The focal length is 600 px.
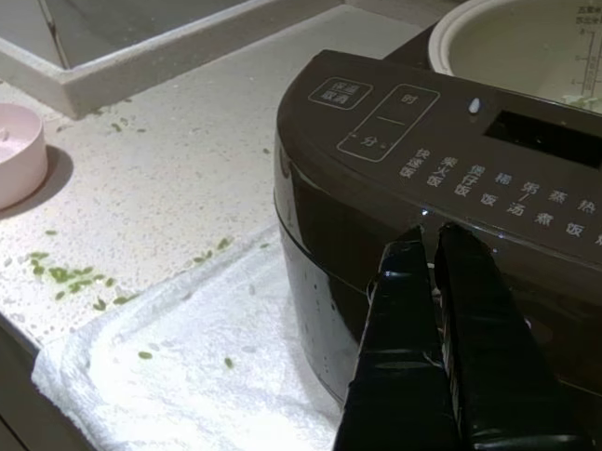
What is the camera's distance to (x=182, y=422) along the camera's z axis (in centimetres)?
35.2

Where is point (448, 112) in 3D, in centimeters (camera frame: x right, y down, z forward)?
(5.4, -4.2, 21.9)

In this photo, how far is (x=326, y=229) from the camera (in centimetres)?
21.0

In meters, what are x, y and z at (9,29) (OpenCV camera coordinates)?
(-0.295, -0.199, 0.683)

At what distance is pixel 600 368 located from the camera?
0.529ft

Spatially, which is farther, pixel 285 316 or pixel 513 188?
pixel 285 316

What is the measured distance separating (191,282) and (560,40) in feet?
1.040

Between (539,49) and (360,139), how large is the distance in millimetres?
261

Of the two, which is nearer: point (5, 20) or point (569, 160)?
point (569, 160)

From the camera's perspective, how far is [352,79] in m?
0.244

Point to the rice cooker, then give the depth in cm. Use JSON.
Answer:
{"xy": [585, 214], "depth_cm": 17.1}

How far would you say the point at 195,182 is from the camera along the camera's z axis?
55.3cm

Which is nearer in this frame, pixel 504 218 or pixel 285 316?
pixel 504 218

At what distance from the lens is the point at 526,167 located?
19.1 cm

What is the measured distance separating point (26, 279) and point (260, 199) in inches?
7.34

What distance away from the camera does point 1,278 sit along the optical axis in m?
0.478

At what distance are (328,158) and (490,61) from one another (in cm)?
23.1

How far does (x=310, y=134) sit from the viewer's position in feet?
0.738
